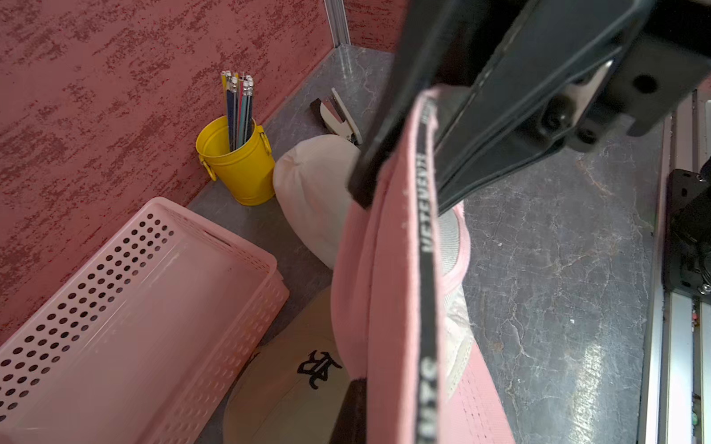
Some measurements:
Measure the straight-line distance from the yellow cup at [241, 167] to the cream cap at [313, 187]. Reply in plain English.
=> About 15.2 centimetres apart.
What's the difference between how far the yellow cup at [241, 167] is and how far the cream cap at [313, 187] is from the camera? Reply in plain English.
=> 8.2 centimetres, approximately.
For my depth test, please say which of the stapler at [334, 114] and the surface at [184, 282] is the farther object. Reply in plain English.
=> I'd go with the stapler at [334, 114].
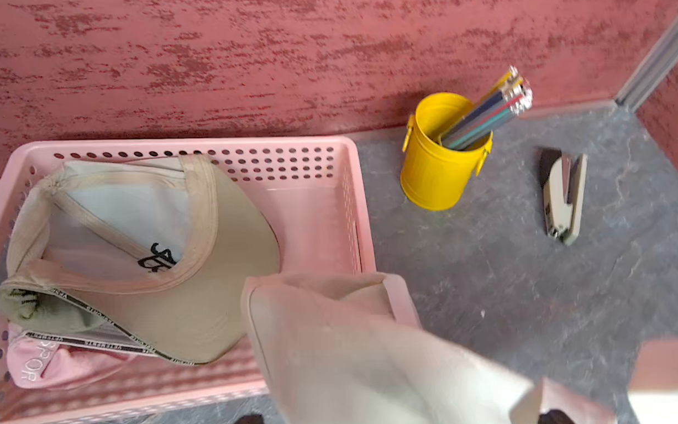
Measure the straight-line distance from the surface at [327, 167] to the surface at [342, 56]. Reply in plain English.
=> About 13.4 centimetres apart.
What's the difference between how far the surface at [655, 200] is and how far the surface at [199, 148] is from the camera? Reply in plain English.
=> 7.3 centimetres, approximately.
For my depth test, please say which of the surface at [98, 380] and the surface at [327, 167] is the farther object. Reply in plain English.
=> I'd go with the surface at [327, 167].
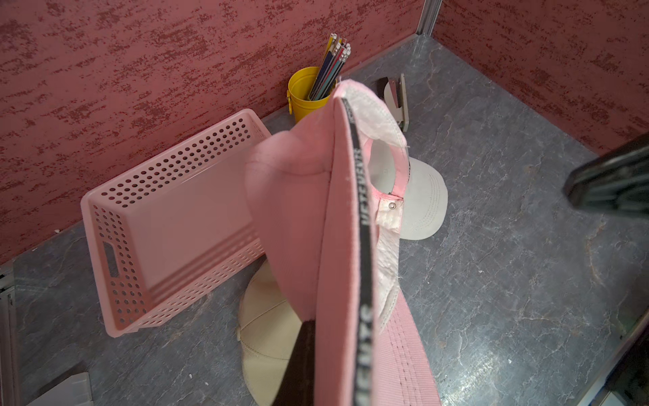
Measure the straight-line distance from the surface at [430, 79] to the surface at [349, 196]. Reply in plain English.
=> About 67.0 centimetres apart.
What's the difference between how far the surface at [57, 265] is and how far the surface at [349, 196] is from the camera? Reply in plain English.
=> 37.1 centimetres, approximately.
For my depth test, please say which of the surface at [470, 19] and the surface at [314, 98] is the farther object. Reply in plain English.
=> I'd go with the surface at [470, 19].
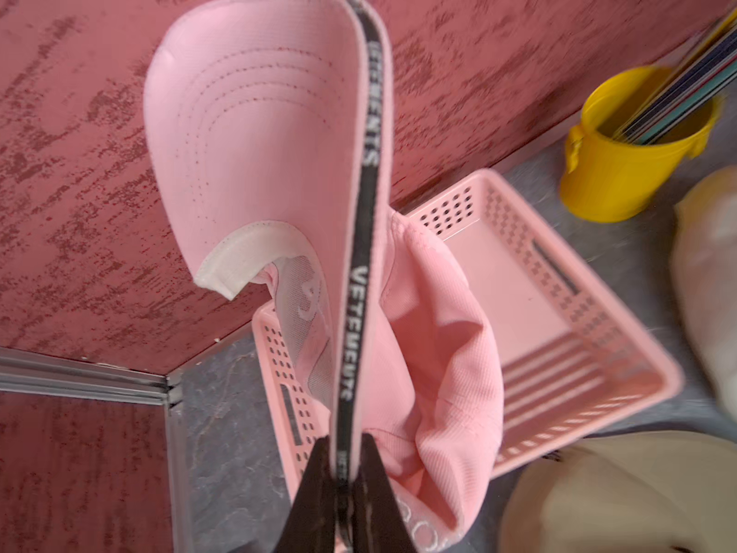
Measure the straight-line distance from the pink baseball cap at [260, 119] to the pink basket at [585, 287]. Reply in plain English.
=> About 30.8 centimetres apart.
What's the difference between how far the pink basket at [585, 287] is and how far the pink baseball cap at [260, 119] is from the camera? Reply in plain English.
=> 18.8 centimetres, approximately.
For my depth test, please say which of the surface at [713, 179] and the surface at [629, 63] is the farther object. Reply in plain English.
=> I'd go with the surface at [629, 63].
